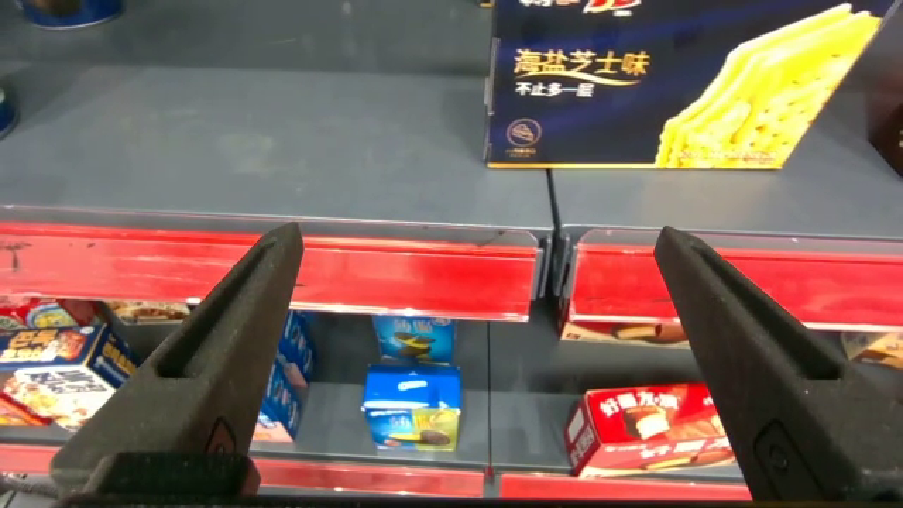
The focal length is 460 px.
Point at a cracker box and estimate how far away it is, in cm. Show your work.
Location: (644, 83)
Opposite edges: (490, 84), (837, 84)
Size in the image = 837 - 490 = 347 px
Real size: about 15.7 cm
Distance = focal length * real size / size in the image = 460 * 15.7 / 347 = 20.8 cm
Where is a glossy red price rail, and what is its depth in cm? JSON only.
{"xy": [443, 280], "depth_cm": 22.5}
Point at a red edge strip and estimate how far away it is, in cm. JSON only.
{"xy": [374, 479], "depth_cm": 53.4}
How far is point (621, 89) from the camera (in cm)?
21.2
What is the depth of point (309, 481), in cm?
54.5
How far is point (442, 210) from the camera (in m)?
0.23
